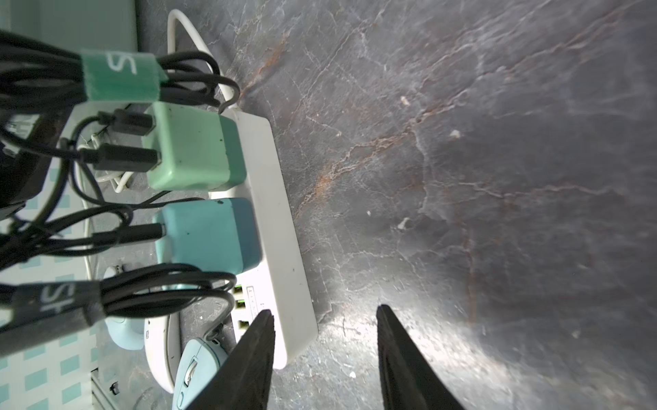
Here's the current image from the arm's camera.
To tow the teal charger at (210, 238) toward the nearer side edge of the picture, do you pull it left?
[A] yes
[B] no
[A]
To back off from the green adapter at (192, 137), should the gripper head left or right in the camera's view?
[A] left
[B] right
[B]
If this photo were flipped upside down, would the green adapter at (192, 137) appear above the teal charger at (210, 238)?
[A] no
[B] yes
[A]
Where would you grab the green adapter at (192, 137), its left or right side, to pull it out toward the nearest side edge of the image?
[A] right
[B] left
[B]
